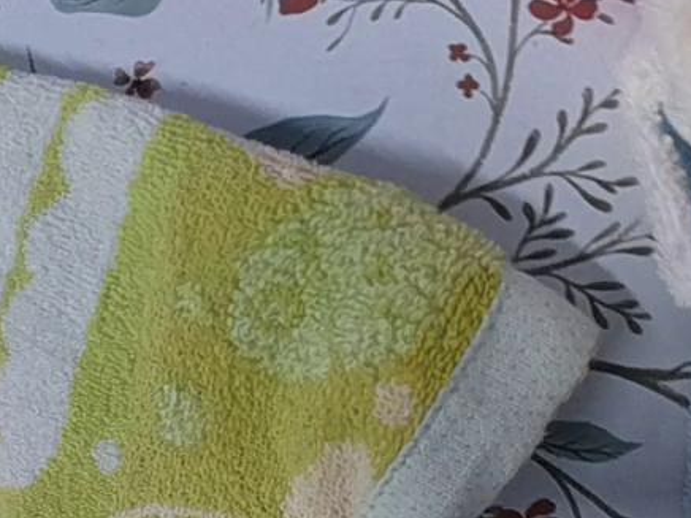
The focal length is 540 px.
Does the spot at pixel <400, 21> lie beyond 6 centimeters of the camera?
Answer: yes
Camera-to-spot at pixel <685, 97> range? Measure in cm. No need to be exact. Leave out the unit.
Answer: 6
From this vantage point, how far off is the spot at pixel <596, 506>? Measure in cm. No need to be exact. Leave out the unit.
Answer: 10
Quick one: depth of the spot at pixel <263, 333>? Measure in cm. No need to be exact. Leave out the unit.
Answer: 10
